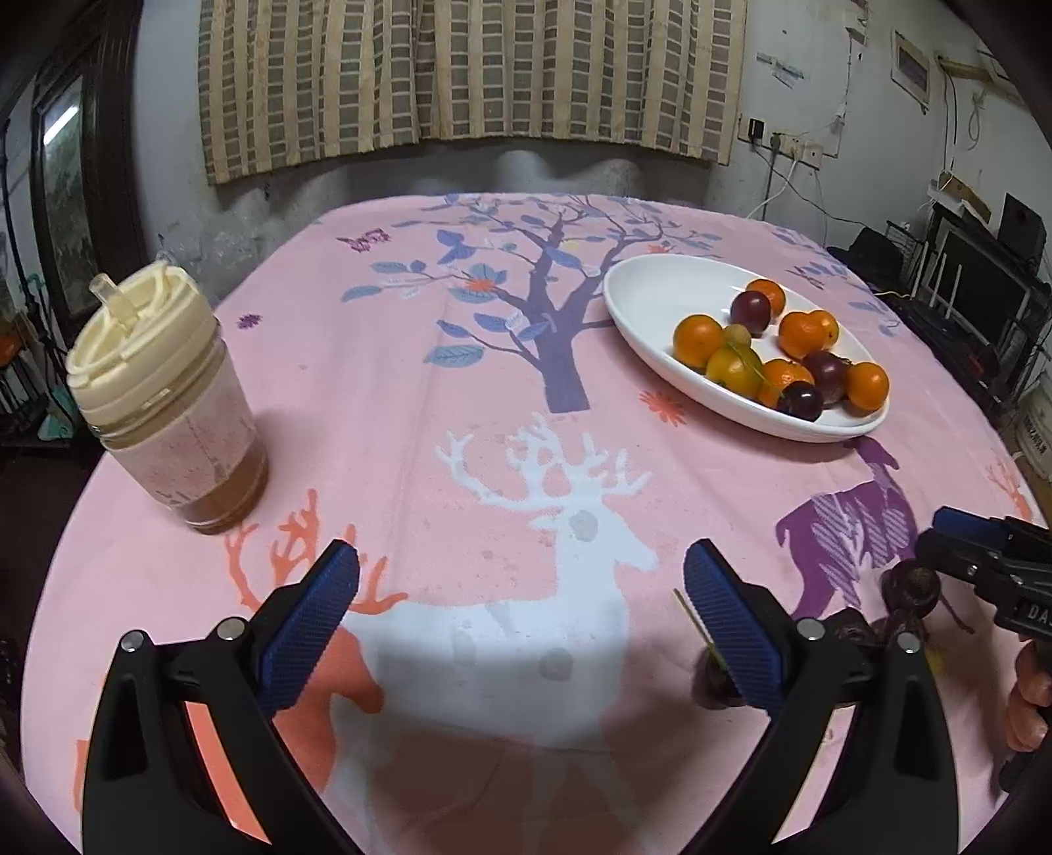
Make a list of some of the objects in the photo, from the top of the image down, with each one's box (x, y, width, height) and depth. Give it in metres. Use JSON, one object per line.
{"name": "white wall socket", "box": [738, 114, 86, 56], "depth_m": 0.788}
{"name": "white oval plate", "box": [604, 254, 286, 189], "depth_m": 0.323}
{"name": "small orange fruit", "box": [746, 278, 40, 40], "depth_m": 0.312}
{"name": "dark purple fruit", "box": [730, 291, 42, 45], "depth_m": 0.290}
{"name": "small orange fruit", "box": [809, 309, 31, 40], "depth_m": 0.278}
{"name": "small orange fruit", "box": [778, 312, 50, 48], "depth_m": 0.267}
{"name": "small orange fruit", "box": [673, 314, 52, 56], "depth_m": 0.239}
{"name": "green fruit", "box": [723, 324, 29, 24], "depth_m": 0.242}
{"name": "small orange fruit", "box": [705, 347, 58, 53], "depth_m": 0.213}
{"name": "dark purple fruit", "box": [802, 350, 47, 55], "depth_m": 0.220}
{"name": "small orange fruit", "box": [757, 358, 57, 51], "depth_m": 0.215}
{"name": "dark purple fruit", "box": [777, 381, 47, 41], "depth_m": 0.186}
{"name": "dark purple fruit", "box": [692, 647, 53, 63], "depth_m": 0.124}

